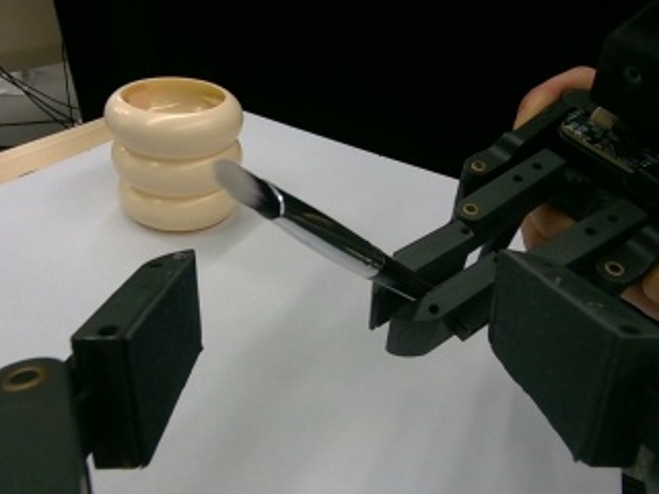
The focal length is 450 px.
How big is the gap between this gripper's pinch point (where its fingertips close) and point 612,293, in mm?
85

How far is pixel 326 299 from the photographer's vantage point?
32.4cm

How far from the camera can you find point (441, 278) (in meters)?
0.15

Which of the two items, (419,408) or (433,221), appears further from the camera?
(433,221)

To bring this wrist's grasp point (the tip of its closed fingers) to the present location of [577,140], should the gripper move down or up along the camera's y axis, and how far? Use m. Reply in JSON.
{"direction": "up", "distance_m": 0.047}

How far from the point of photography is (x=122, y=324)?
0.226 ft

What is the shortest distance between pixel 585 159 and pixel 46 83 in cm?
211.5

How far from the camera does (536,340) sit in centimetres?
8.6

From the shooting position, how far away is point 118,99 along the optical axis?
31.6 centimetres

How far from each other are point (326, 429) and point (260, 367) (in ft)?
0.18

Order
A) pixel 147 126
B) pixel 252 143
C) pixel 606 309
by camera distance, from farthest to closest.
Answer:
pixel 252 143 → pixel 147 126 → pixel 606 309

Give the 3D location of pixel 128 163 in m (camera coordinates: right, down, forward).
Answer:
(-0.149, -0.062, 0.325)

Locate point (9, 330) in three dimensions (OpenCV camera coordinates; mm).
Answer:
(-194, 51, 261)

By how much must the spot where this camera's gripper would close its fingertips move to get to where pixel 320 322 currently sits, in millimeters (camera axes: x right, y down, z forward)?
(-11, 44, 192)

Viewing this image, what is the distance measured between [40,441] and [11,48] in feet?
6.00

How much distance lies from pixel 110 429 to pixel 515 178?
0.505ft

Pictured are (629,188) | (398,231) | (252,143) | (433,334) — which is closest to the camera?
(433,334)

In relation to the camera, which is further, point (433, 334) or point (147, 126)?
point (147, 126)

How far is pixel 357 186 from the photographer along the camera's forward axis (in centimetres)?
46.5

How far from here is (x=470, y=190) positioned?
0.17 m

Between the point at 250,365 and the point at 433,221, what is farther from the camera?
the point at 433,221

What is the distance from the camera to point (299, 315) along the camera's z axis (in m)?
0.31

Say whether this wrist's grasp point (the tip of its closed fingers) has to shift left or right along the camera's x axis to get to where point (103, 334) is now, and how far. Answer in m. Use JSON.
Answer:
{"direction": "left", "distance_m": 0.040}

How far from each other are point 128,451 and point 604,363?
7.6cm

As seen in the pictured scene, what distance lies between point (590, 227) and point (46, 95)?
7.137ft

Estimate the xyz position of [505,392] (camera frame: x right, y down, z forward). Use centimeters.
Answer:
(10.9, 9.0, 28.2)

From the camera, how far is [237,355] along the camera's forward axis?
27.3cm
